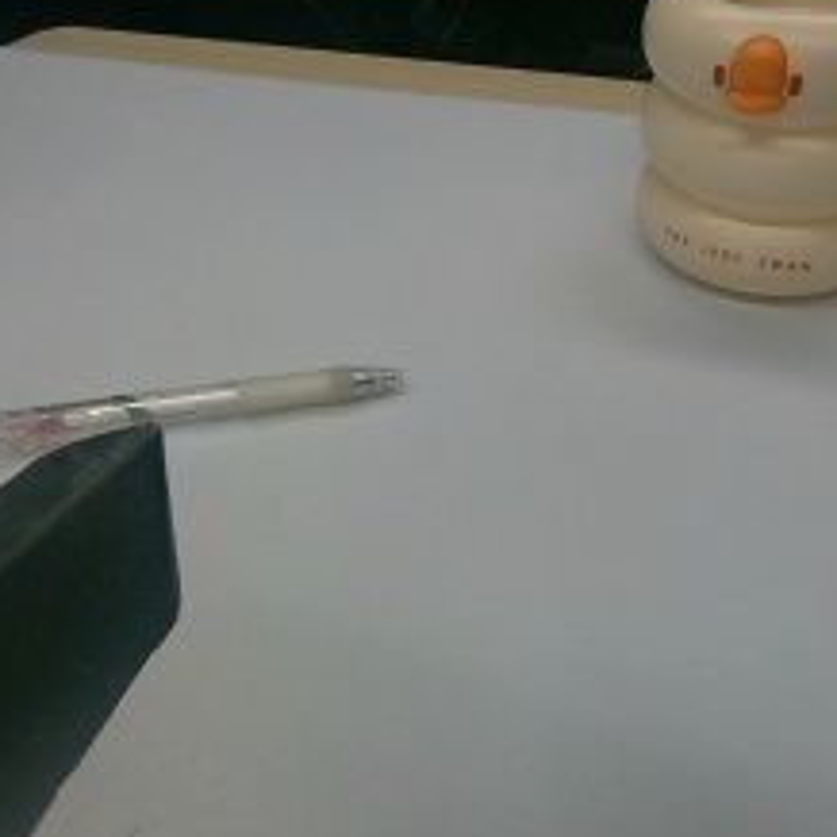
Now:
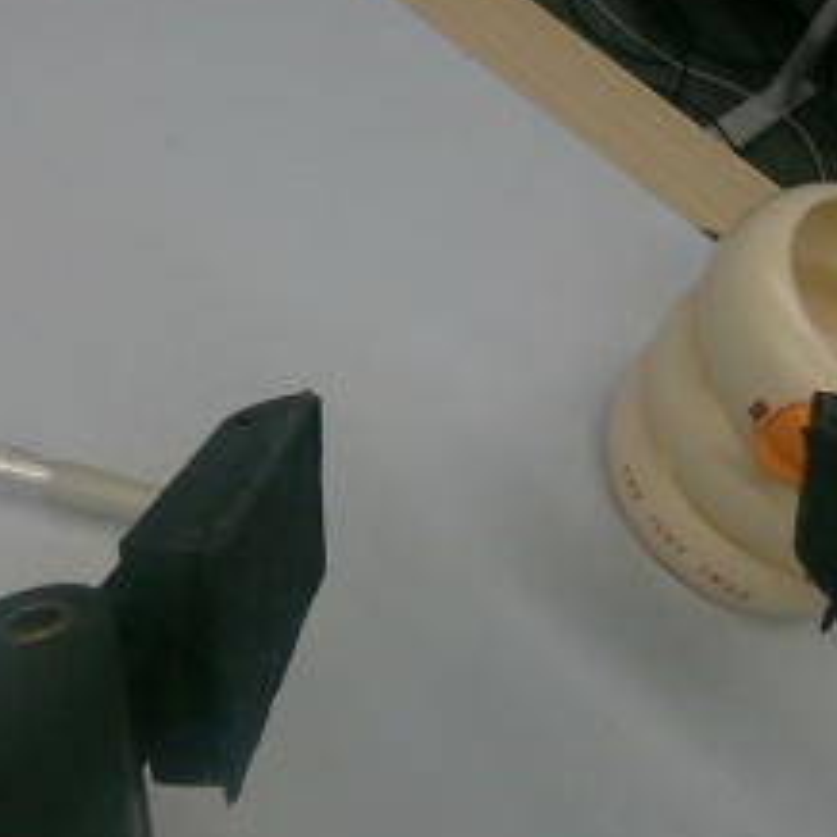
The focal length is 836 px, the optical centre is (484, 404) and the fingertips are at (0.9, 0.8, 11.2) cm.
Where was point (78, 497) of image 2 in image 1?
[266, 400]
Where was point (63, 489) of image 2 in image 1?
[252, 399]
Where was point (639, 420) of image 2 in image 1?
[656, 187]
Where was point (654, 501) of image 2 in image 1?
[697, 234]
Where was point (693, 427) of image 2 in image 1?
[691, 147]
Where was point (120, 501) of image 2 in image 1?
[303, 389]
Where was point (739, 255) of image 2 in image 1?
[655, 4]
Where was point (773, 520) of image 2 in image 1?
[790, 166]
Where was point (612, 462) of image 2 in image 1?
[657, 240]
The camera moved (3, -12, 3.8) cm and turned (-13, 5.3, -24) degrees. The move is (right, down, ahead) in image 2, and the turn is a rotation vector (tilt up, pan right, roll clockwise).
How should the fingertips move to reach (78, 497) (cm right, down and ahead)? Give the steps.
Match in image 1: (266, 400)
Lens distortion: small
With the camera's turn undone = (266, 400) rotated by (13, -5.3, 24) degrees = (236, 96)
Disparity in y = 96 − 497 = -401 px
Pixels from centre = 96 − 404 = -308 px
Depth = (focal length × move down − pixels from centre × move ahead) ÷ disparity = (836 × (-12) − (-308) × 3.8) ÷ (-401) = (-10032 − (-1170.4)) ÷ (-401) = -8861.6 ÷ (-401) = 22.1 cm
Right of the camera = (x − centre x) × depth ÷ focal length = (78 − 484) × 22.1 ÷ 836 = -10.7 cm
Down from the camera = (y − centre y) × depth ÷ focal length = (497 − 404) × 22.1 ÷ 836 = 2.5 cm
Offset = (right, down, depth) − fingertips = (-10.7, 2.5, 22.1) − (0.9, 0.8, 11.2) = (-11.6, 1.7, 10.9) cm
If I closed now, would that point be between the fingertips? no
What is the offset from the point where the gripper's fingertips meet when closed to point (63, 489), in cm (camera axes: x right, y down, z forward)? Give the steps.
Match in image 1: (252, 399)
Lens distortion: small
With the camera's turn undone = (252, 399) rotated by (13, -5.3, 24) degrees = (222, 89)
Disparity in y = 89 − 489 = -400 px
Pixels from centre = 89 − 404 = -315 px
Depth = (focal length × move down − pixels from centre × move ahead) ÷ disparity = (836 × (-12) − (-315) × 3.8) ÷ (-400) = (-10032 − (-1197)) ÷ (-400) = -8835 ÷ (-400) = 22.1 cm
Right of the camera = (x − centre x) × depth ÷ focal length = (63 − 484) × 22.1 ÷ 836 = -11.1 cm
Down from the camera = (y − centre y) × depth ÷ focal length = (489 − 404) × 22.1 ÷ 836 = 2.2 cm
Offset = (right, down, depth) − fingertips = (-11.1, 2.2, 22.1) − (0.9, 0.8, 11.2) = (-12.0, 1.4, 10.9) cm
If I closed now, would that point be between the fingertips? no
